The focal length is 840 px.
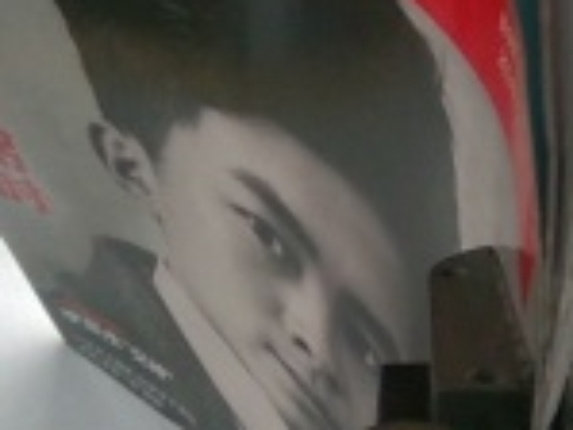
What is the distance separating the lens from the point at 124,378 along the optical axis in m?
0.315

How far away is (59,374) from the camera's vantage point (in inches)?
12.99

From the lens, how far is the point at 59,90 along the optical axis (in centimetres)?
20.8

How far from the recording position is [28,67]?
209mm

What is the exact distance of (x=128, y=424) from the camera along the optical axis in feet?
1.028

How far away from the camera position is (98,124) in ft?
0.682
